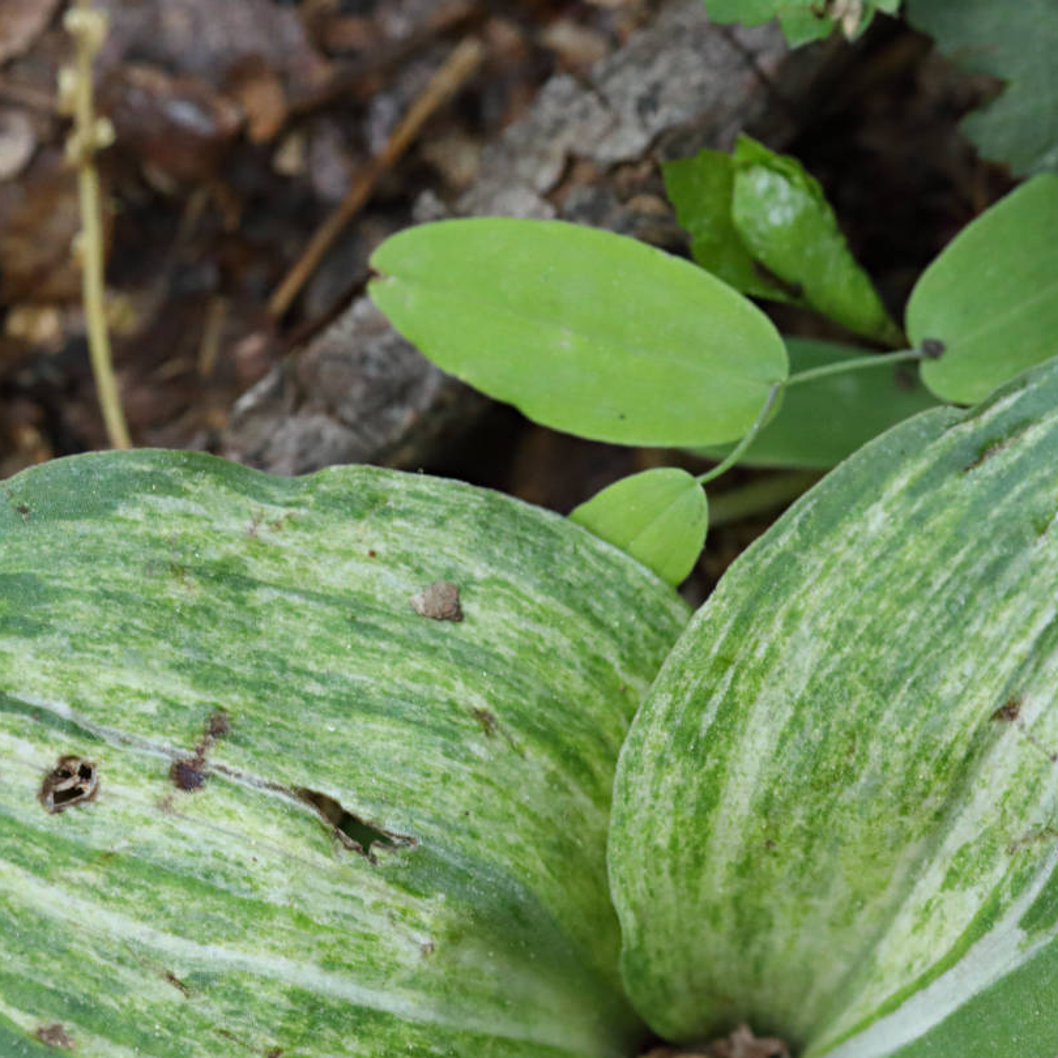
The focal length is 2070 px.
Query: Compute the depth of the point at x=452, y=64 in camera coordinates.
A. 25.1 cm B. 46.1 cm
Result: A
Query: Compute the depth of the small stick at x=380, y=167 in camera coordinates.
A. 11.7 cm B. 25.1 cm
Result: B
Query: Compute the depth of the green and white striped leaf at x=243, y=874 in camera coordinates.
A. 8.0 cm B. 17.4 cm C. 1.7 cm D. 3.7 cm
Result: B
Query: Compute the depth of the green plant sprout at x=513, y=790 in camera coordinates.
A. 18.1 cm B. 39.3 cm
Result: A
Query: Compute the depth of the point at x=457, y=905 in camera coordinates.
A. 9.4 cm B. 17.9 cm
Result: B
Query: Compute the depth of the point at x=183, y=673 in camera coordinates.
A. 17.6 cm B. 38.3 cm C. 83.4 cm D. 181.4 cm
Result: A
